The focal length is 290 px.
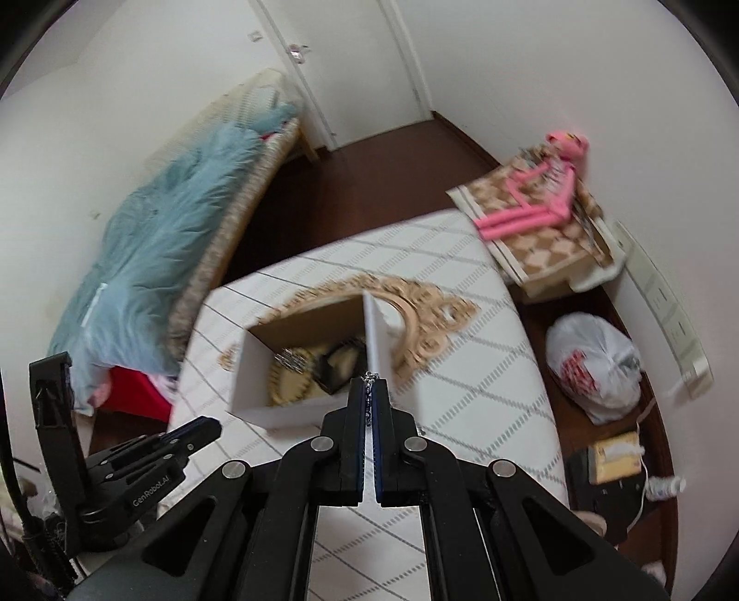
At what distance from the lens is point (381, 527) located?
0.22 m

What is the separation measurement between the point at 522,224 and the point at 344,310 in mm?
589

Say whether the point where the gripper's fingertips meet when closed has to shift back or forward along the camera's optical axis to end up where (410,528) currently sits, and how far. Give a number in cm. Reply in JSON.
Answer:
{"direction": "forward", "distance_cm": 8.4}

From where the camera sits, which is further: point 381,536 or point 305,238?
point 305,238

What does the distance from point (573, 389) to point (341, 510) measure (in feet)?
1.70

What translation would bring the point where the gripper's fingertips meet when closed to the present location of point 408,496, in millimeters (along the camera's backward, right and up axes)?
(63, 10, -13)

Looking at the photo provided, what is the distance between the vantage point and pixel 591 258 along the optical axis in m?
0.53

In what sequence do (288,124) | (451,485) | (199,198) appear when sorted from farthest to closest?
1. (288,124)
2. (199,198)
3. (451,485)

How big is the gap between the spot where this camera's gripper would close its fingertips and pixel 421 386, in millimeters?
185

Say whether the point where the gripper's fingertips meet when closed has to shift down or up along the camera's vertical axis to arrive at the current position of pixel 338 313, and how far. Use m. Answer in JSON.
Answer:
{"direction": "up", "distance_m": 0.037}

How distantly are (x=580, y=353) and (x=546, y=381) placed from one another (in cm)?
16.2

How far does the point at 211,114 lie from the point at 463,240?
2360 mm

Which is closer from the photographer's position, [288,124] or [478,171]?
[478,171]

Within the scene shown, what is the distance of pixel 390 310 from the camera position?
37.6cm

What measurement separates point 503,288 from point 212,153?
1626 millimetres

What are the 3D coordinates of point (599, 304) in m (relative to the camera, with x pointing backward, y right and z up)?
(-0.627, 0.677, 0.029)

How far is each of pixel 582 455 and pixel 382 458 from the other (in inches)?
26.79

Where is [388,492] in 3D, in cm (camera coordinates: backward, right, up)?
(-6.5, 0.6, -4.7)

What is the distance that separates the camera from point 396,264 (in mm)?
423

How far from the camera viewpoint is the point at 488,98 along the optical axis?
87.0 centimetres

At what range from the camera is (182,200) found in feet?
2.62

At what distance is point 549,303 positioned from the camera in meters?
0.71

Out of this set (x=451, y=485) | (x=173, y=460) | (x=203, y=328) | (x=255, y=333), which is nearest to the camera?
(x=451, y=485)

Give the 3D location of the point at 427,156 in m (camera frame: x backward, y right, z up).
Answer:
(-1.553, 0.372, 0.985)

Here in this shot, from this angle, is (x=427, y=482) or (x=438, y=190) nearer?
(x=427, y=482)

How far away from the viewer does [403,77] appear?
1647mm

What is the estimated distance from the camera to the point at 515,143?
86.3 centimetres
